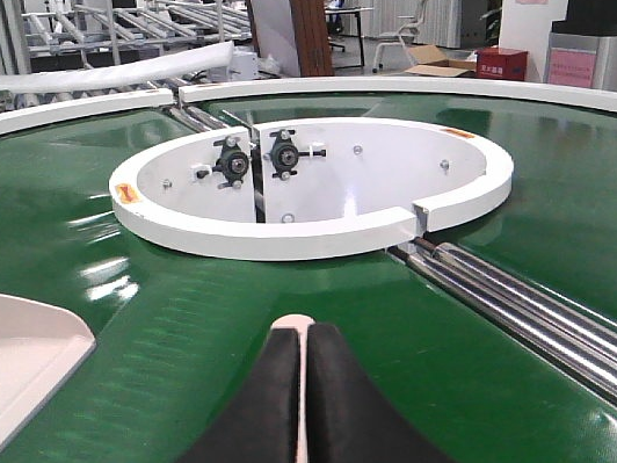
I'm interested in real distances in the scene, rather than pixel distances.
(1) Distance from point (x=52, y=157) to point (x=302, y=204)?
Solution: 51.6 cm
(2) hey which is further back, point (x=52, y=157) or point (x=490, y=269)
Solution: Point (x=52, y=157)
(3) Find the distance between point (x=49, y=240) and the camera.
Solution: 77.0 cm
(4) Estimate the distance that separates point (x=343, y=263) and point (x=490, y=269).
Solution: 16.9 cm
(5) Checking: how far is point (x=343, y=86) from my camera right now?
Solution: 174.5 cm
